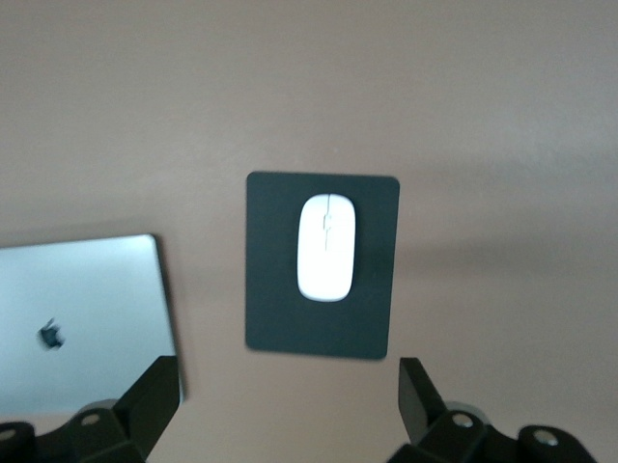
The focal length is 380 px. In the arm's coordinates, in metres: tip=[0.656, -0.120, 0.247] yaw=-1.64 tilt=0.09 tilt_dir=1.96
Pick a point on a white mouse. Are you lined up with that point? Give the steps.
White mouse: at (326, 227)
Spot straight below the gripper: (320, 266)
Gap right in the image ~ 0.007 m
Gap up in the image ~ 0.043 m
Image right, in the arm's axes = (cos(yaw), sin(yaw)) = (cos(-1.64), sin(-1.64)) = (-0.069, -0.998)
Image up, in the arm's axes = (-sin(yaw), cos(yaw)) = (0.998, -0.069)
Move = gap right * image right + gap up * image up = 0.007 * (-0.069, -0.998) + 0.043 * (0.998, -0.069) = (0.042, -0.010) m
New position = tip + move = (0.656, -0.120) + (0.042, -0.010) = (0.698, -0.130) m
Length of the move = sqrt(0.042**2 + (-0.010)**2) = 0.043 m
Lined up (within 0.02 m)? 0.043 >= 0.02, so no
